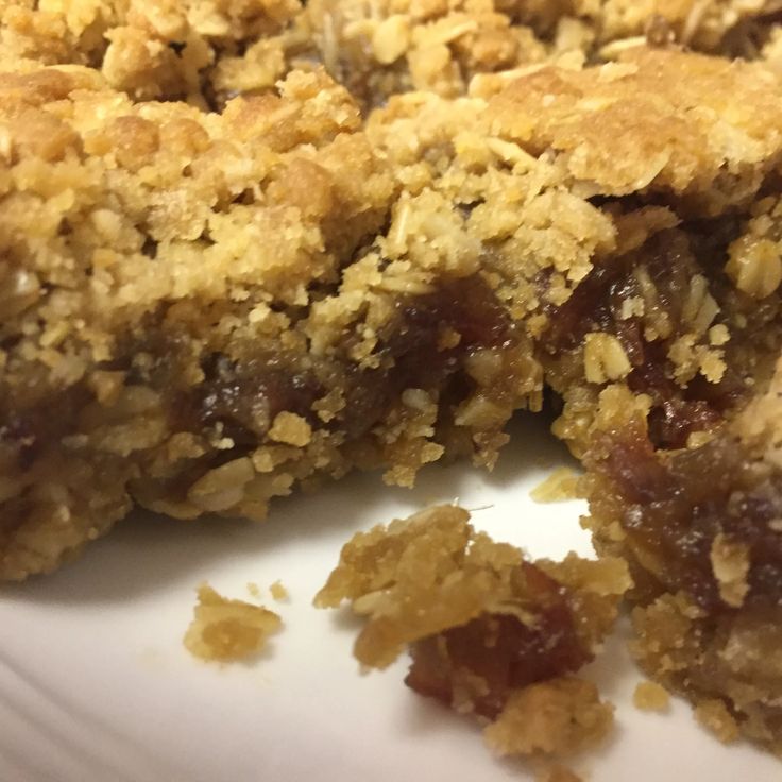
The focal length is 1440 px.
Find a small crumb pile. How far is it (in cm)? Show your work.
Pixel: (483, 627)
Edge pixels: (345, 546), (611, 706)
Apparent span = √((611 - 345)² + (706 - 546)²) = 310 px
True span ≈ 3.3 cm
Depth = focal length · true span / apparent span = 1440 · 3.3 / 310 = 15.3 cm
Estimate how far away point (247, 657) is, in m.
0.157
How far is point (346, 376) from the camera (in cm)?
17.2
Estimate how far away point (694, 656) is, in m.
0.158
